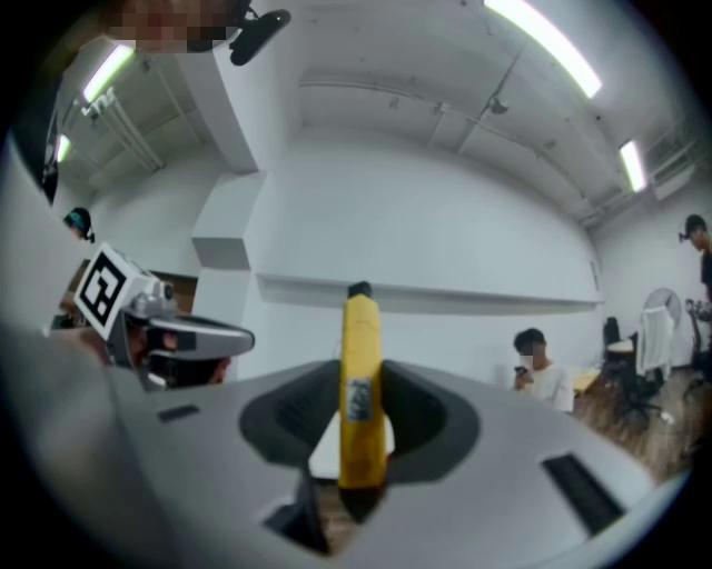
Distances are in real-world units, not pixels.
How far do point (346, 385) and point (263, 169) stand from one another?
53.12 inches

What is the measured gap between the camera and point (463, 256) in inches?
42.22

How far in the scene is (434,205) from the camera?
1167 mm

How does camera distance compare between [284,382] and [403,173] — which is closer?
[284,382]

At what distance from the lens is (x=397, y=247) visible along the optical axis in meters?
1.030

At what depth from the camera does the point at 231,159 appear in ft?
2.606

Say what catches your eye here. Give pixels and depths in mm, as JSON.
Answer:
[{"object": "knife", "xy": [362, 372], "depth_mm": 107}]

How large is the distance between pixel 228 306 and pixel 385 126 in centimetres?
207.9

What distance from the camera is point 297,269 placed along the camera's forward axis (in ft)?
3.054

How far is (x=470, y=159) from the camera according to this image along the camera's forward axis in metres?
1.443

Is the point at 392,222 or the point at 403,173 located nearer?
the point at 392,222

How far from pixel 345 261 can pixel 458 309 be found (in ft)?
2.973

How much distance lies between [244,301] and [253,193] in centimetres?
64.4

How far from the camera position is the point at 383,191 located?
1142mm

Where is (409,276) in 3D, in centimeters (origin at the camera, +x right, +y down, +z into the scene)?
(31.1, -3.2, 98.7)

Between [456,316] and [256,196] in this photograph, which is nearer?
[256,196]

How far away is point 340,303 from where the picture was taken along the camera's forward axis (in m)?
1.068

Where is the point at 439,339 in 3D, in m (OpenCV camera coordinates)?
(0.570, 0.408, 1.071)
